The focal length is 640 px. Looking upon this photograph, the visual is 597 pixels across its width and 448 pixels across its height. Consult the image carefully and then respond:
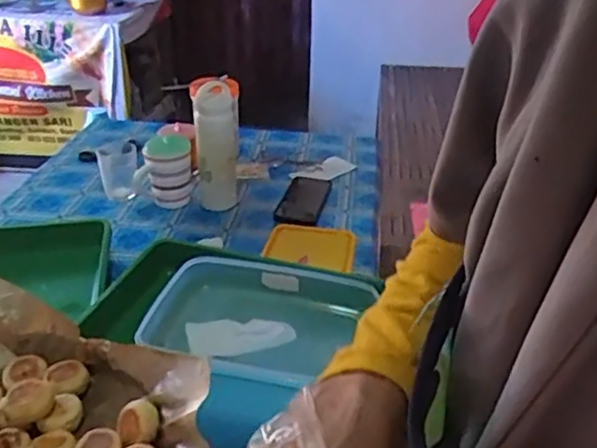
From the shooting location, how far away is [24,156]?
2.557 meters

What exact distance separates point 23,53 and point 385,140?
4.597 ft

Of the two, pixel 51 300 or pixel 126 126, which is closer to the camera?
pixel 51 300

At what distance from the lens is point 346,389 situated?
309 millimetres

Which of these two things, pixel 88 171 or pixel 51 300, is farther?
pixel 88 171

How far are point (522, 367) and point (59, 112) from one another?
2516 millimetres

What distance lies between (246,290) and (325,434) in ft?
1.815

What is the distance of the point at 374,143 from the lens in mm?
1323

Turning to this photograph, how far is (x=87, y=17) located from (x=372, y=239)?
174.5 cm

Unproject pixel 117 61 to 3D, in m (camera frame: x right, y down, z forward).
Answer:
(-0.688, -0.619, 2.399)

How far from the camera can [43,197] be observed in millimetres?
1133

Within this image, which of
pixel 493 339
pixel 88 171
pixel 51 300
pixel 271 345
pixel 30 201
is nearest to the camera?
pixel 493 339

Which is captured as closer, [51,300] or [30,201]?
[51,300]

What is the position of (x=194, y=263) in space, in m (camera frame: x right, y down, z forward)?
(-0.136, 0.052, 0.835)

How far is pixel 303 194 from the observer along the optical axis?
1166 mm

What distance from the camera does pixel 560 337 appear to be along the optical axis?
0.188m

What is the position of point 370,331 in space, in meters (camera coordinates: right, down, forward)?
(0.039, 0.058, 0.347)

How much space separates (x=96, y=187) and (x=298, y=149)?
0.399m

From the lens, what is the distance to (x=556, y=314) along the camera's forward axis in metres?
0.187

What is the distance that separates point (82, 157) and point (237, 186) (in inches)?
14.02

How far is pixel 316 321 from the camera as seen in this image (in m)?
0.797

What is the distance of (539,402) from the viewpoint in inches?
7.80

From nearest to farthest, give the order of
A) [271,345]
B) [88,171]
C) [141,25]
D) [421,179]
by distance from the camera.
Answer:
[271,345]
[88,171]
[421,179]
[141,25]
